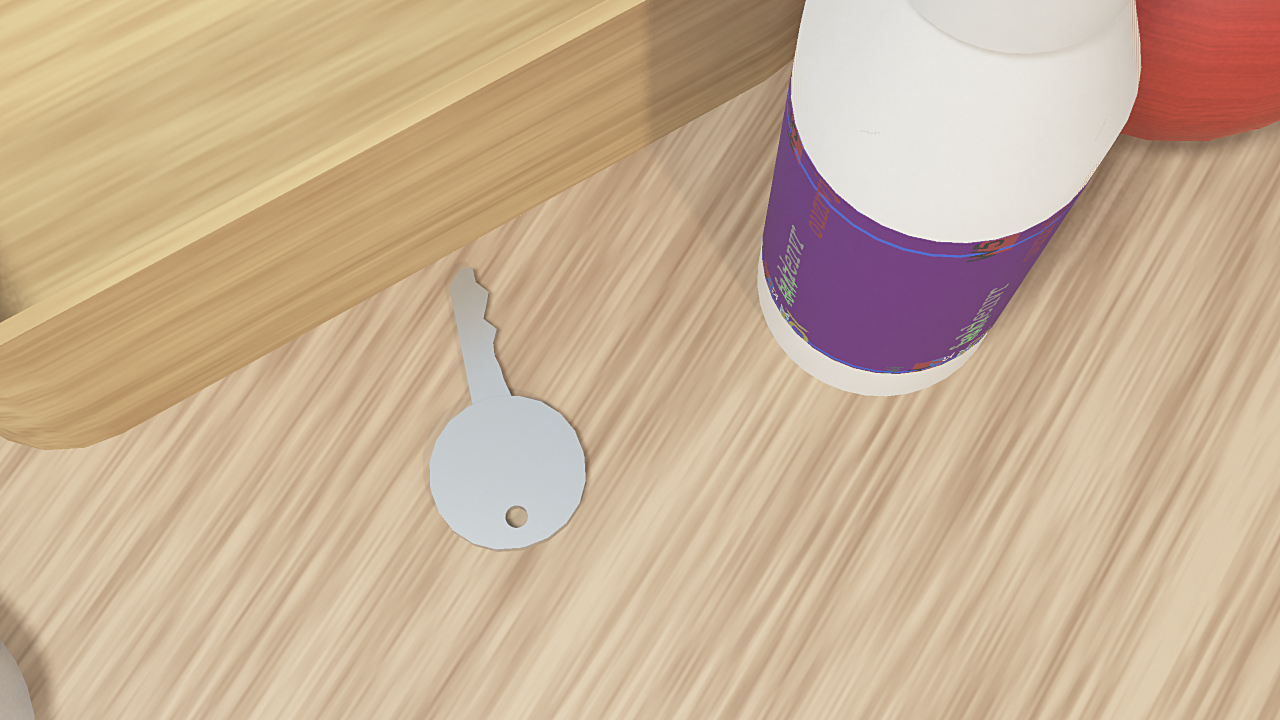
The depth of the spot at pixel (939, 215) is 8.0 inches.
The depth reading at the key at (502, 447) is 11.1 inches.
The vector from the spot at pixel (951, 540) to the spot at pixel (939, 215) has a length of 3.6 inches.
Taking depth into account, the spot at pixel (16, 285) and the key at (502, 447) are 3.7 inches apart.
